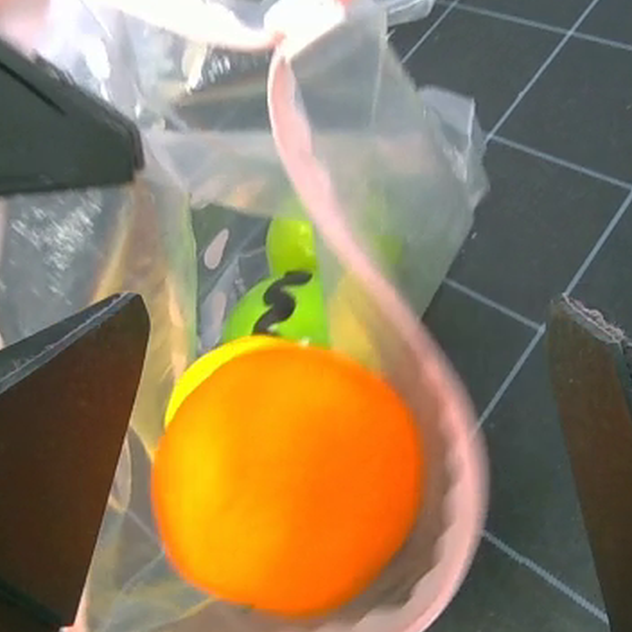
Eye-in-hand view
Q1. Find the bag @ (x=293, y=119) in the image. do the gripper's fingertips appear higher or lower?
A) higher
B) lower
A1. B

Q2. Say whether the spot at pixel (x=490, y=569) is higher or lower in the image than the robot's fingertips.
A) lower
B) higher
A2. A

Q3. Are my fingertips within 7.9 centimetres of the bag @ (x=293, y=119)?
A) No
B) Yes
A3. B

